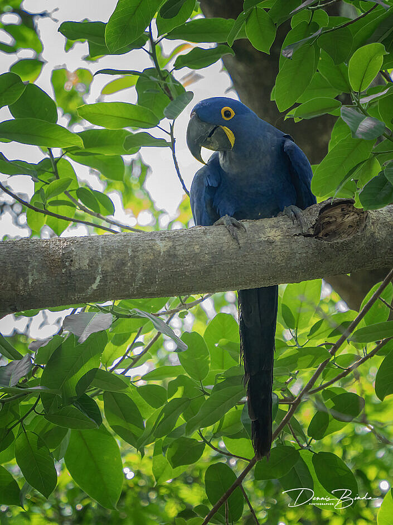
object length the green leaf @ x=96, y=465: 0.5 feet
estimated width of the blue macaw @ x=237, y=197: 1.0 feet
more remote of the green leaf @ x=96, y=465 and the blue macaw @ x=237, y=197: the blue macaw
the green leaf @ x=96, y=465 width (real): 0.3 feet
